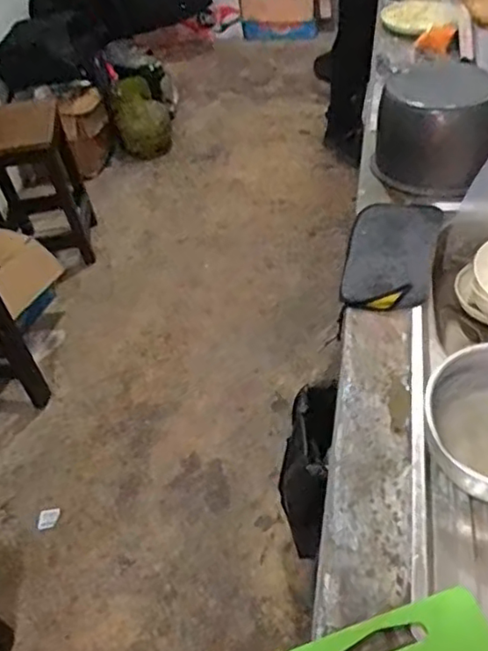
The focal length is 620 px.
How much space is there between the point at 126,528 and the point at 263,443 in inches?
16.78

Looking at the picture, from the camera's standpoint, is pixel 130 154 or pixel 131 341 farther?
pixel 130 154

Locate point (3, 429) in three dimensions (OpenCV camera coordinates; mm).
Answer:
(-659, 290, 1775)

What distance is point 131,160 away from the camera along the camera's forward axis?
107.93 inches

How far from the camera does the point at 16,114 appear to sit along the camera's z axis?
1.943m

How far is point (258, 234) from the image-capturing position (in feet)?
7.156

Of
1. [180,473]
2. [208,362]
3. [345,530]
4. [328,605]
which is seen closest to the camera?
[328,605]

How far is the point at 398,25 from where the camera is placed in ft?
4.904

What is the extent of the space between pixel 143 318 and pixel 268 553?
917 millimetres

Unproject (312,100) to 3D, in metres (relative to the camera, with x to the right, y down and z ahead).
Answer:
(0.304, -0.972, 2.755)

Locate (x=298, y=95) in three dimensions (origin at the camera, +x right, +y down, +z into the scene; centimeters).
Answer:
(24.7, -99.6, 276.5)

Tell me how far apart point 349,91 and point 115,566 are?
200.7 cm

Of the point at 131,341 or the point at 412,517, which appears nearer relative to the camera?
the point at 412,517

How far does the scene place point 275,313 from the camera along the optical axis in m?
2.023

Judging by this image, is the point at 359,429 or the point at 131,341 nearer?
the point at 359,429

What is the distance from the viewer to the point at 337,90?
2.535 meters

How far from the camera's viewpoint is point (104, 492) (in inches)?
63.39

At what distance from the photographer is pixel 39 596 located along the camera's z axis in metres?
1.418

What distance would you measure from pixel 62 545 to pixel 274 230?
1222 millimetres

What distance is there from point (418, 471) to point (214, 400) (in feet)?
3.885

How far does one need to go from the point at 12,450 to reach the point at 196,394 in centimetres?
51.9

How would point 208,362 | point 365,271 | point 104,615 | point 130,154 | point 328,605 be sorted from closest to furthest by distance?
point 328,605, point 365,271, point 104,615, point 208,362, point 130,154

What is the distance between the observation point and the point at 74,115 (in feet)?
7.723
